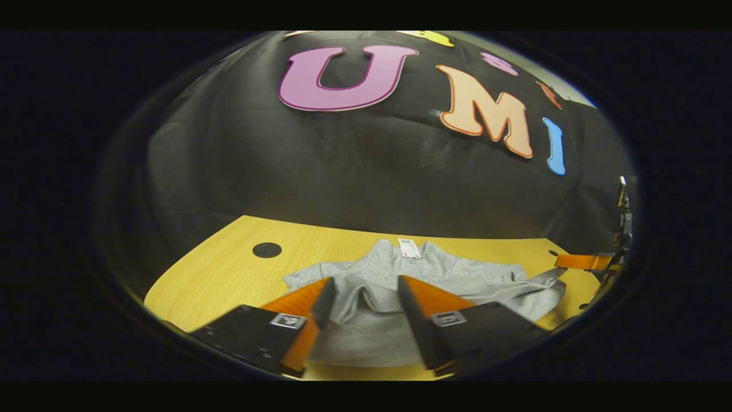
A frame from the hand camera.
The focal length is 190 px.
how far away is the spot at pixel (368, 153) from the camera in this shot
[A] 55.2 cm
[B] 83.0 cm
[C] 36.7 cm
[D] 124.7 cm
C
Work out how far the spot at pixel (234, 193) is from the camera's viewpoint.
[A] 128.4 cm
[B] 69.1 cm
[C] 37.2 cm
C
Let me know the depth of the spot at pixel (505, 122).
[A] 16.4 cm
[B] 32.3 cm
B
Compare the spot at pixel (307, 232) with the spot at pixel (258, 159): which one is closer to the camera?
[A] the spot at pixel (307, 232)
[B] the spot at pixel (258, 159)
B
Which of the spot at pixel (244, 248) or the spot at pixel (508, 167) is the shorter distance from the camera?
[A] the spot at pixel (244, 248)
[B] the spot at pixel (508, 167)
A
What's the spatial distance between the spot at pixel (368, 153) and the spot at pixel (258, 159)?
[A] 7.8 cm
[B] 13.9 cm
[C] 24.7 cm
C
What's the 3D distance the spot at pixel (508, 167) to the spot at pixel (505, 122)?
[A] 14.7 cm
[B] 7.1 cm
A
